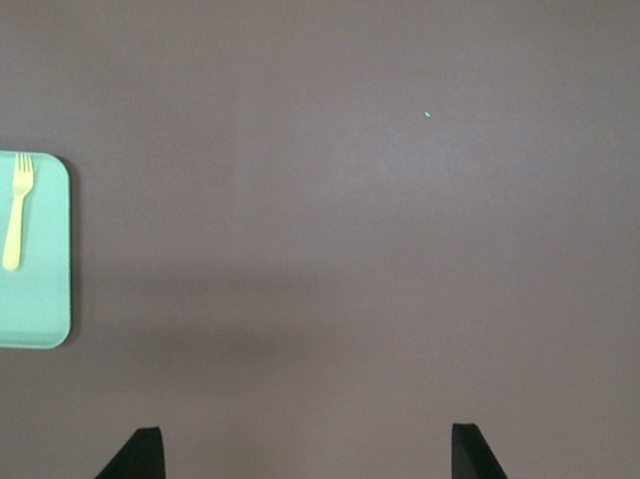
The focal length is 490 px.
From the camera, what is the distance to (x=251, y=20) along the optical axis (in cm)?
64.9

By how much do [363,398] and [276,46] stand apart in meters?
0.498

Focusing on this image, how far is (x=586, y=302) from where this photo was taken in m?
0.671

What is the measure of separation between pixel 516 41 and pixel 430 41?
0.115 meters

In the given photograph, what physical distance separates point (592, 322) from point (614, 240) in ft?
0.393

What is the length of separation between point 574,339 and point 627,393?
11.8 cm

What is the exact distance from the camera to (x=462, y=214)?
66.5 centimetres

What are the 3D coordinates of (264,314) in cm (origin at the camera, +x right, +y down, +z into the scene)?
(-7.6, 10.4, 68.3)

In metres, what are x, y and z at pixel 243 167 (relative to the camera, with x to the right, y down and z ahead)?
(-0.102, -0.096, 0.666)

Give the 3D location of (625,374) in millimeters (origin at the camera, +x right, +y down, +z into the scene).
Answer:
(442, 196, 678)

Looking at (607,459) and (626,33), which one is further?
(607,459)

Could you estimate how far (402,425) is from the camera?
0.693 metres

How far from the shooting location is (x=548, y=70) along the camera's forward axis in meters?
0.645

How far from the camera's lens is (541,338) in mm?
677

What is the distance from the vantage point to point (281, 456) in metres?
0.702

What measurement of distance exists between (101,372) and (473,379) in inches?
20.81

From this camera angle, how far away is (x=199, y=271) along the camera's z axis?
68.0 cm

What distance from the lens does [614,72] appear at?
643 millimetres

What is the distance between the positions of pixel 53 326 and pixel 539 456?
0.719 metres
